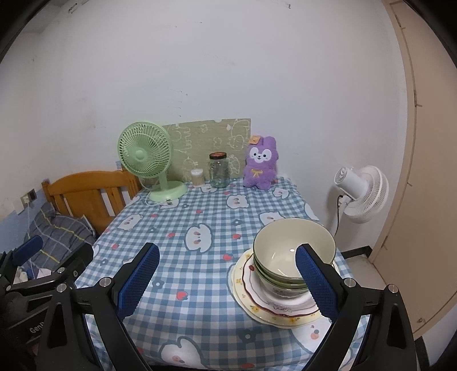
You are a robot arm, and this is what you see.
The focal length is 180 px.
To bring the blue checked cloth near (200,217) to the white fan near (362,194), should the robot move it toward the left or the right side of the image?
right
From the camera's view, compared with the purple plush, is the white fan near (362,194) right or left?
right
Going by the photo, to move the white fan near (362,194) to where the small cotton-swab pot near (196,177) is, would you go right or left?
left
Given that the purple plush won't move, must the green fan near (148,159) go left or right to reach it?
right
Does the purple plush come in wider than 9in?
nope
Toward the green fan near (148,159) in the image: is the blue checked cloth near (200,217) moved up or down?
up
